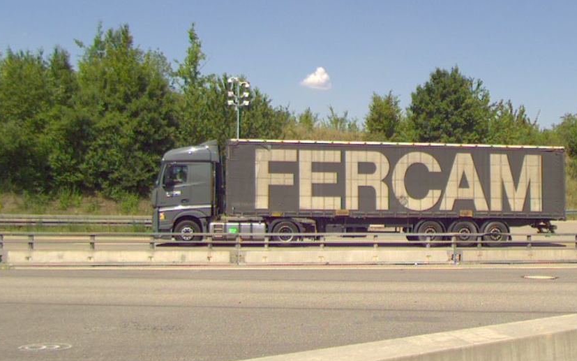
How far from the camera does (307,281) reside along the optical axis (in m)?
12.5

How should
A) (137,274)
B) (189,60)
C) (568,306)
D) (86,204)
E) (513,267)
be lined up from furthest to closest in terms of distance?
(189,60), (86,204), (513,267), (137,274), (568,306)

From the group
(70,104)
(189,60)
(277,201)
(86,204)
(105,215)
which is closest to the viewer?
(277,201)

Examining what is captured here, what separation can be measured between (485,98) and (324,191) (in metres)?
31.8

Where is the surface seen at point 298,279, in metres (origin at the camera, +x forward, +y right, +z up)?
(12.98, 0.22, -1.79)

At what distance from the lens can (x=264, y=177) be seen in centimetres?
2663

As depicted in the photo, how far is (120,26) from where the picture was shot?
145 ft

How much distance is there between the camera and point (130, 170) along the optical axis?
1578 inches

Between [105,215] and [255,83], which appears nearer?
[105,215]

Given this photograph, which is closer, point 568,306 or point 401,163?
point 568,306

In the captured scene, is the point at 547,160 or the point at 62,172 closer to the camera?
the point at 547,160

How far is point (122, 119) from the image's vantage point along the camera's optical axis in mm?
40653

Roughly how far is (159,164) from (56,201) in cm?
578

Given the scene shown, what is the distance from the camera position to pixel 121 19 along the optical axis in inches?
1731

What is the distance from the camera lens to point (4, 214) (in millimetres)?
34707

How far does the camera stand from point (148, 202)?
129 feet

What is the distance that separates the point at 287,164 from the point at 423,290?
16.2m

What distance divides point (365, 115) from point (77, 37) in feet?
73.6

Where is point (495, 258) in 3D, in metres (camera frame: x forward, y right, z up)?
(18.32, 5.67, -2.05)

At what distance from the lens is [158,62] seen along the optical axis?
47531 mm

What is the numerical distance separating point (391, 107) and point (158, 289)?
141 ft

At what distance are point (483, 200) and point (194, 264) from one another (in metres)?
14.5

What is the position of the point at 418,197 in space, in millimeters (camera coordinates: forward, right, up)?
(26870, 5189, -659)
